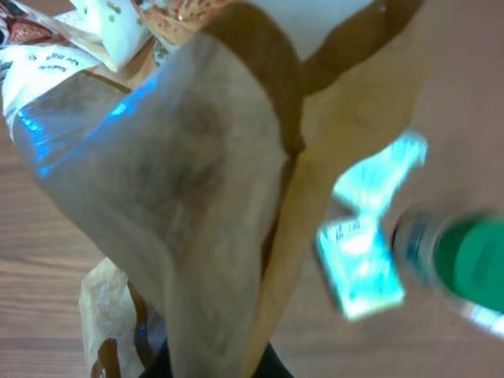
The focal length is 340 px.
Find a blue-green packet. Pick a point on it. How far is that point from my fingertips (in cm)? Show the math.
Where the fingertips would meet: at (226, 312), depth ~ 9.5 cm
Blue-green packet: at (357, 261), depth ~ 27.6 cm
Ahead = object depth - fingertip depth = 27.6 - 9.5 = 18.1 cm
Right of the fingertips ~ 10.7 cm
Down from the fingertips ~ 2.6 cm
Straight-line distance = sqrt(ahead**2 + right**2 + down**2) = sqrt(18.1**2 + 10.7**2 + 2.6**2) = 21.2 cm
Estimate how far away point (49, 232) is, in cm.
29.6
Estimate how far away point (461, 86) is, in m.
0.301
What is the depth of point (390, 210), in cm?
30.1
